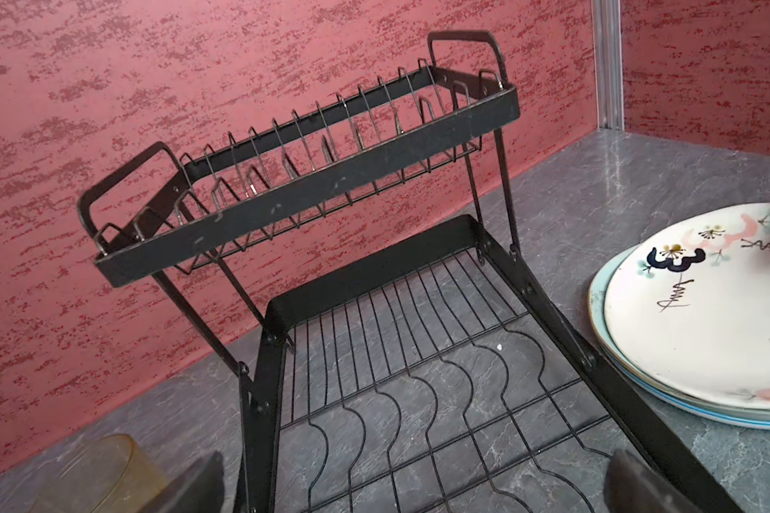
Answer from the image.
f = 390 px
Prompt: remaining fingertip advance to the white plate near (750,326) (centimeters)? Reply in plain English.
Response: Along the gripper's pointing direction, the white plate near (750,326) lies ahead of the fingertips by 19.6 centimeters.

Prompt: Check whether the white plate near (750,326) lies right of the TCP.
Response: Yes

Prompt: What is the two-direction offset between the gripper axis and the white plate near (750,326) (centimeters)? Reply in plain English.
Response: Aligning the claw with the white plate near (750,326) in the end effector's frame takes 28.3 centimeters right and 10.5 centimeters down.

